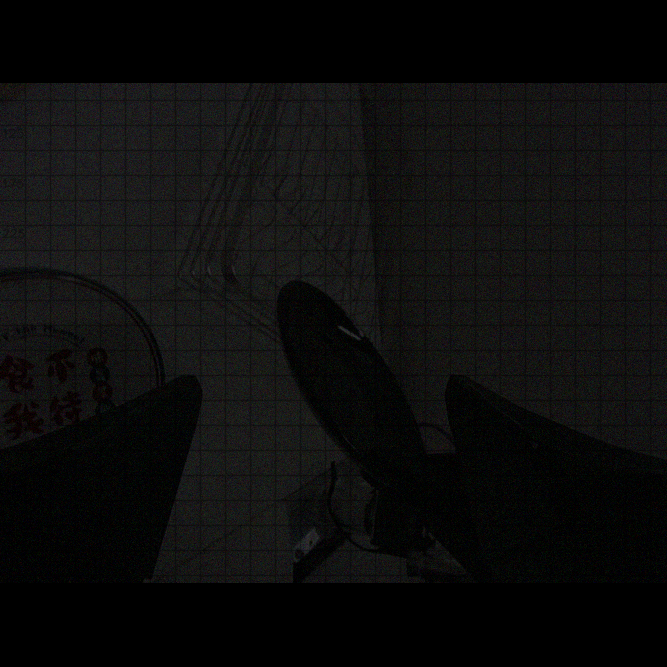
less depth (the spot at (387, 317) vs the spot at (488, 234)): The spot at (488, 234)
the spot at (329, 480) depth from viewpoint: 60.3 cm
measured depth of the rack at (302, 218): 59.5 cm
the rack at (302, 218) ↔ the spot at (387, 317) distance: 27.6 cm
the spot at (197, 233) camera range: 43.3 cm
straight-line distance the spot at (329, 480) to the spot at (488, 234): 47.1 cm
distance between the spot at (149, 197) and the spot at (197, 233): 6.1 cm
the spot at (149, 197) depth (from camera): 38.6 cm
